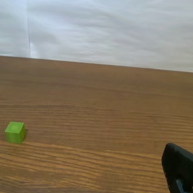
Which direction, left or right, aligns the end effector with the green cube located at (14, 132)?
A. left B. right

A.

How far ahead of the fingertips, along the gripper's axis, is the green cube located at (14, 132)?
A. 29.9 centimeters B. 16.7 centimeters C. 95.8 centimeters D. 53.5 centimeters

B.

